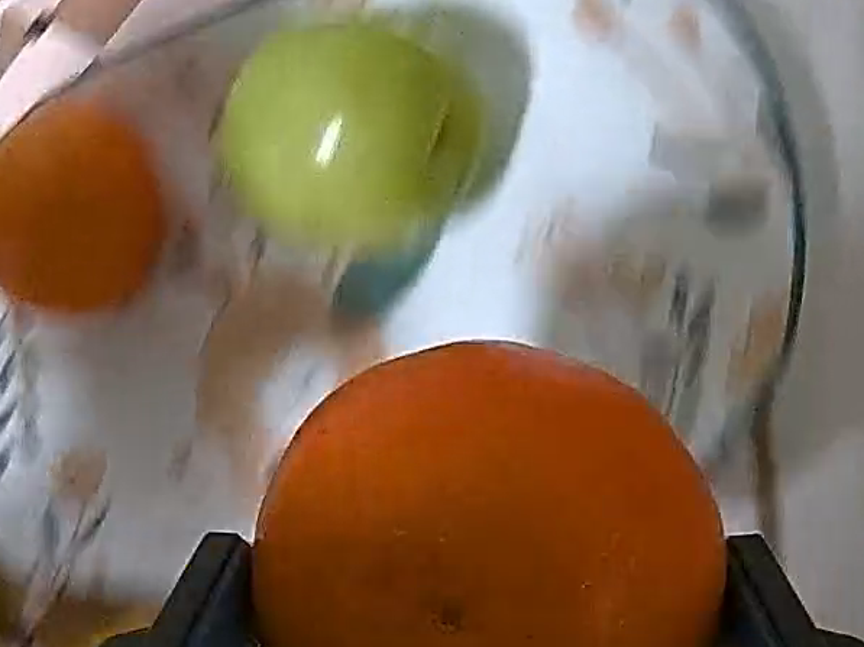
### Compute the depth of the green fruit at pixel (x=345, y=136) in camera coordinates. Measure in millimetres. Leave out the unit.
173

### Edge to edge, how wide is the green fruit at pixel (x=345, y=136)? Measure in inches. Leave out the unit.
2.2

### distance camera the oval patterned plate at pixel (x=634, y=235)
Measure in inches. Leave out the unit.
7.5

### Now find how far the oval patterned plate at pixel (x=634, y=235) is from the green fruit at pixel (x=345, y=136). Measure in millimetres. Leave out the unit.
65

